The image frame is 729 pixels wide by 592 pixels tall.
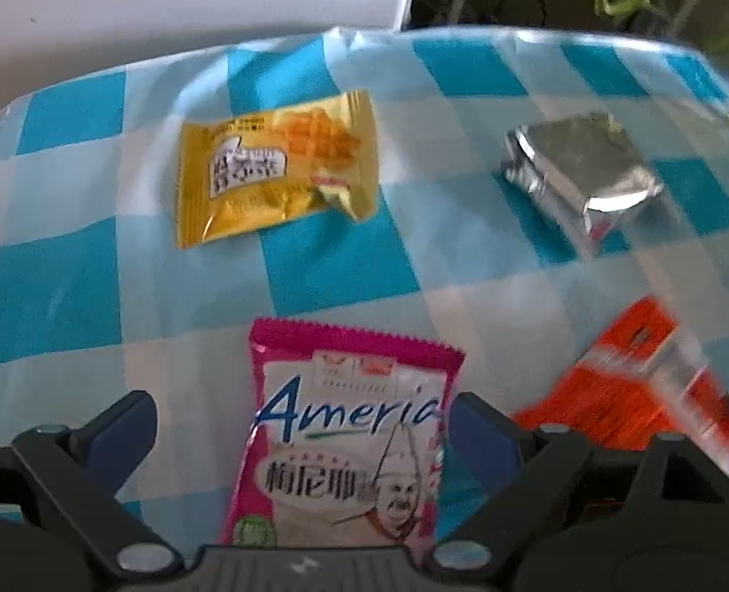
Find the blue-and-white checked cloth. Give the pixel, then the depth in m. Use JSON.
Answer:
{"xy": [57, 293], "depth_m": 0.180}

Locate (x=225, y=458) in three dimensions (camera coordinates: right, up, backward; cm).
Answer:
(-4.3, -5.3, -16.3)

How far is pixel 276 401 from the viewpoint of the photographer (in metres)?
0.161

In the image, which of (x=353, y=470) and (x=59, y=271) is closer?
(x=353, y=470)

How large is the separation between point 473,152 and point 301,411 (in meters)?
0.155

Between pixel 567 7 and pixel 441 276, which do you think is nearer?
pixel 441 276

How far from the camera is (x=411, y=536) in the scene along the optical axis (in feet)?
0.478

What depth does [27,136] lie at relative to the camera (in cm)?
22.0

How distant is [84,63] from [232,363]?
0.300 m

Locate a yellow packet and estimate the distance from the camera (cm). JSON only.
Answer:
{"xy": [274, 169], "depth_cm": 20.5}

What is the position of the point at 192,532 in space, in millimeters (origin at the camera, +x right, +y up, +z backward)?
(-52, -74, -150)

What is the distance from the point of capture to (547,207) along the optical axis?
0.222m

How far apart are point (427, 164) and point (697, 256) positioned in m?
0.152

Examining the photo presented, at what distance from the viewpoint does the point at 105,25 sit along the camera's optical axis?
0.303 metres

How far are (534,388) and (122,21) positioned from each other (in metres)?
0.329

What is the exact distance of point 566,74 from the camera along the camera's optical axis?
1.000ft

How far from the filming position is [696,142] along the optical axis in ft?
0.980

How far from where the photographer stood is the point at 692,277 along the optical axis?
23.5 centimetres

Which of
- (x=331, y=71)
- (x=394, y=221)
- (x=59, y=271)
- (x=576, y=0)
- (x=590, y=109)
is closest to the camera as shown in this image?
(x=59, y=271)
